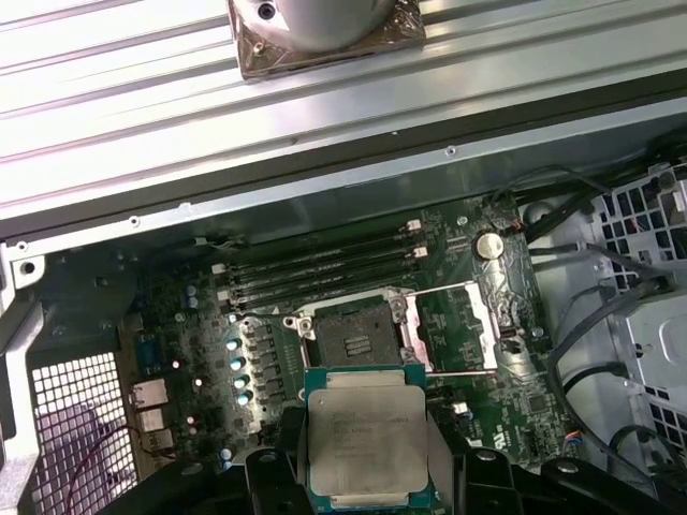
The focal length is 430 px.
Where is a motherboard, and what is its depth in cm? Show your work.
Pixel: (430, 287)
Opposite edges: (133, 392), (545, 327)
Size in pixels = √((545 - 133)² + (392 - 327)²) = 417 px
Real size ≈ 30.2 cm
Distance = focal length · real size / size in pixels = 430 · 30.2 / 417 = 31.1 cm
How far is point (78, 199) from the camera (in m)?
0.361
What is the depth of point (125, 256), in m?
0.266
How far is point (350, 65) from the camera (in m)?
0.362
